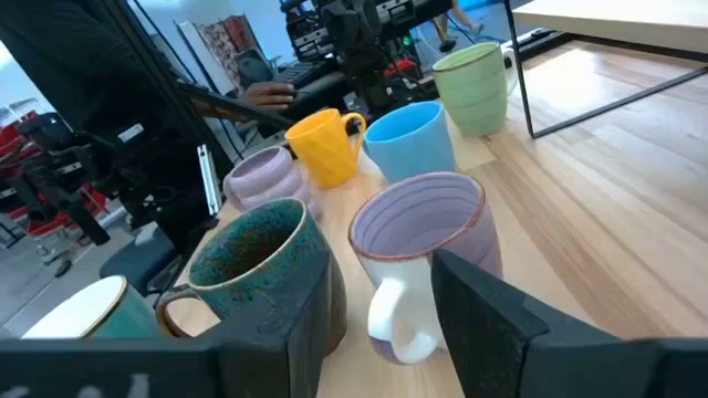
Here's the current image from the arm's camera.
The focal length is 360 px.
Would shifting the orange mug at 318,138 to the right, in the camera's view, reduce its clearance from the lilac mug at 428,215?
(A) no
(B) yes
B

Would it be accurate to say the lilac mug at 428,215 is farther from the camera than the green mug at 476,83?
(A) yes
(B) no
B

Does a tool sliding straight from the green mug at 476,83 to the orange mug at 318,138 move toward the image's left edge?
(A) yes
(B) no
A

